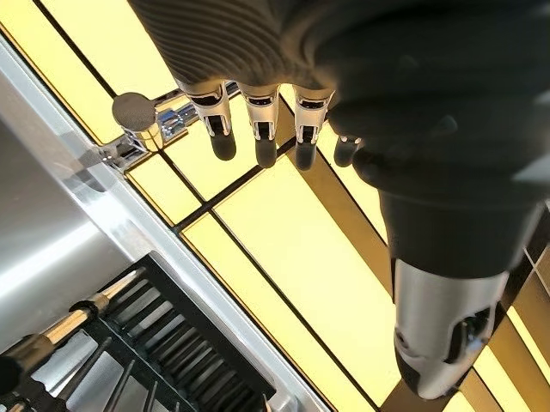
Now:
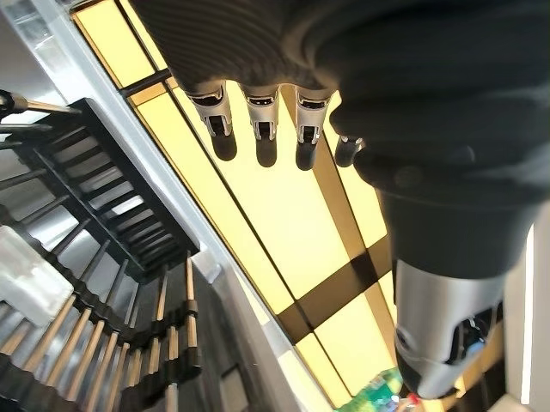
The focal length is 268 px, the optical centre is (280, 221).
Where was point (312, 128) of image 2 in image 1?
on the gripper
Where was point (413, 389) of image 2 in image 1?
on the gripper
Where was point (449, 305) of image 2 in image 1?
on the gripper
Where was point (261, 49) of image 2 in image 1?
on the gripper
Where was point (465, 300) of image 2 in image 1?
on the gripper
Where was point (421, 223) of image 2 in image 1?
on the gripper
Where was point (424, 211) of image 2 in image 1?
on the gripper
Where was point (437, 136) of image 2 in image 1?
on the gripper
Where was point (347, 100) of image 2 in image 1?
on the gripper
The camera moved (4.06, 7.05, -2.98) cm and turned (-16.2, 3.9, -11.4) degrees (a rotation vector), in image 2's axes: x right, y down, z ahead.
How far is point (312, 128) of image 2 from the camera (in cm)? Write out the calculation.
Match in image 1: it moves with the camera, so can't triangulate
Estimated depth ≈ 16.3 cm
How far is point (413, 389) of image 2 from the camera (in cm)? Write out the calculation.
Match in image 1: it moves with the camera, so can't triangulate
Estimated depth ≈ 9.1 cm
